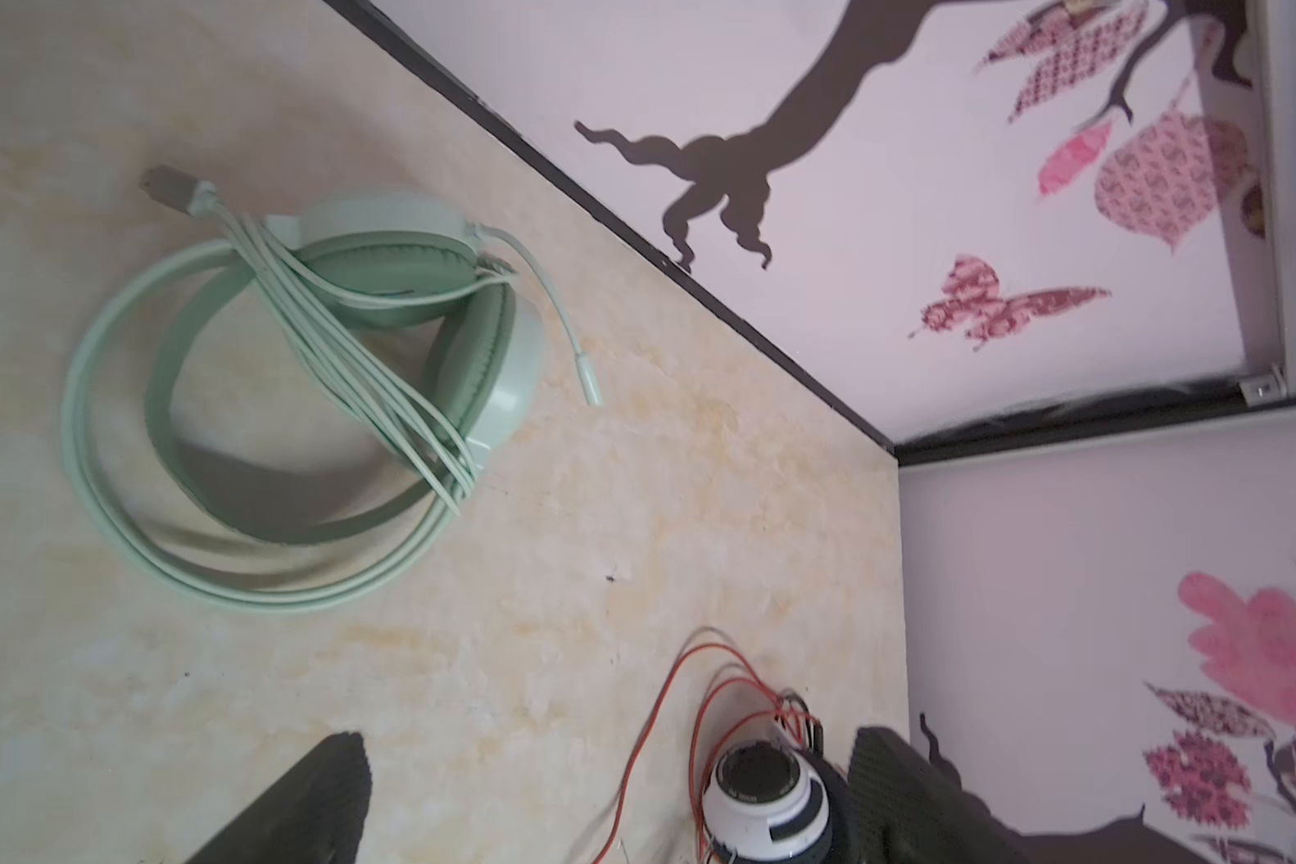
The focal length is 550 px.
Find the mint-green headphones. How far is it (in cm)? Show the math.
Pixel: (375, 261)
Edges: (309, 609), (352, 197)
Apparent size = √((352 - 309)² + (609 - 197)²) = 414 px
Physical size ≈ 19.6 cm
Depth = focal length · physical size / apparent size = 550 · 19.6 / 414 = 26.0 cm
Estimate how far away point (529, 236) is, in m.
0.45
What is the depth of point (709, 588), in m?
0.52
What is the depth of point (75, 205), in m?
0.26
